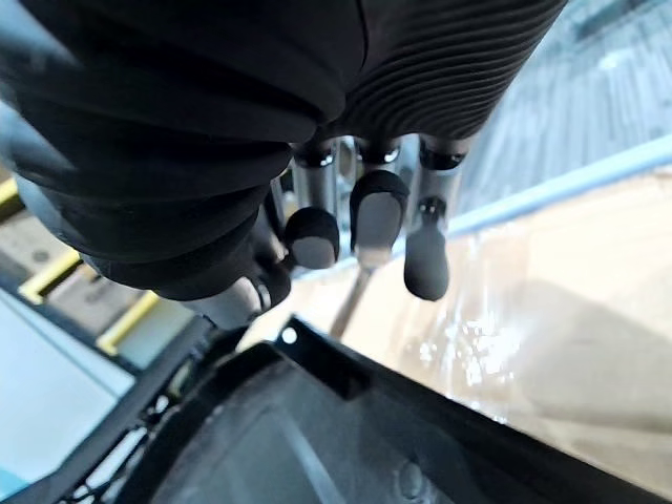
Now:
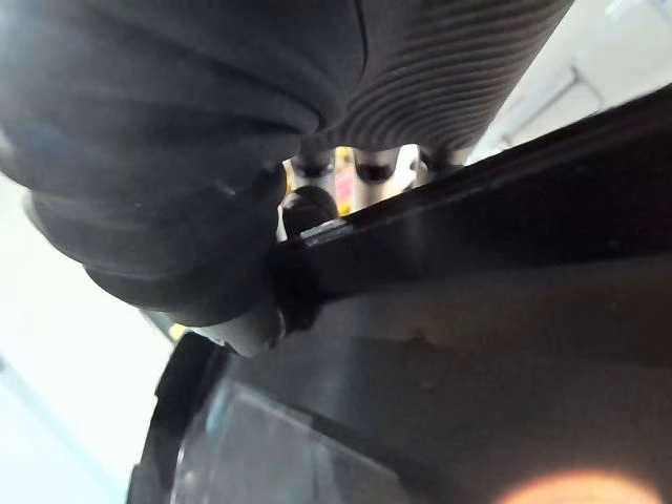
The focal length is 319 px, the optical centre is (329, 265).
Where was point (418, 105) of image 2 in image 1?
on the gripper
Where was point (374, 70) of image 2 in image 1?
on the gripper
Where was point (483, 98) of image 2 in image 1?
on the gripper
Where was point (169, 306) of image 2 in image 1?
on the gripper
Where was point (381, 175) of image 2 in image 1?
on the gripper
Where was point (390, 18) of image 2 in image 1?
on the gripper
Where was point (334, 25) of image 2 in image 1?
on the gripper
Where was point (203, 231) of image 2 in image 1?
on the gripper
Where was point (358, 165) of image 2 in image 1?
on the gripper
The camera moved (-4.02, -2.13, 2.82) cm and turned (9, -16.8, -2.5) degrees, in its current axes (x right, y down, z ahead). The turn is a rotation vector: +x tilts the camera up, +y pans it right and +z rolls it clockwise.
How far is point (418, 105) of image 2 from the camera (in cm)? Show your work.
Same point in image 1: it moves with the camera, so can't triangulate
Depth by eye ≈ 7.4 cm
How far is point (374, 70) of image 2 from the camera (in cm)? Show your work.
Same point in image 1: it moves with the camera, so can't triangulate
Depth by eye ≈ 6.1 cm
